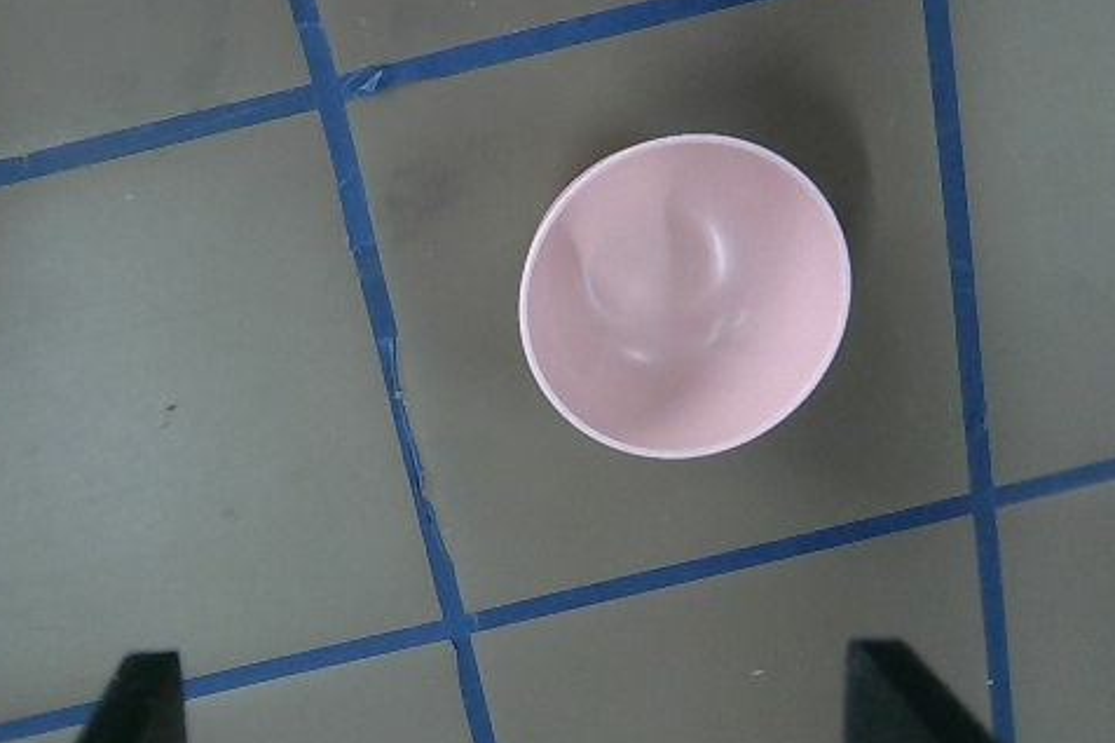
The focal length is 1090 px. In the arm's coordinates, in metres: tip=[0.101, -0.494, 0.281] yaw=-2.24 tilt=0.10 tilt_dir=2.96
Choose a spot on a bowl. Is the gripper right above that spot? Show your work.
Bowl: at (685, 298)
Spot straight below the gripper: (427, 289)
Offset right in the image ≈ 0.103 m
Offset up in the image ≈ -0.006 m
Image right, in the arm's axes = (cos(yaw), sin(yaw)) = (cos(-2.24), sin(-2.24)) = (-0.620, -0.784)
Image up, in the arm's axes = (-sin(yaw), cos(yaw)) = (0.784, -0.620)
Move = offset right × image right + offset up × image up = 0.103 × (-0.620, -0.784) + (-0.006) × (0.784, -0.620) = (-0.069, -0.077) m
New position = tip + move = (0.101, -0.494) + (-0.069, -0.077) = (0.032, -0.571) m
Length of the move = √((-0.069)² + (-0.077)²) = 0.103 m
Lined up (within 0.02 m)? 0.103 ≥ 0.02, so no
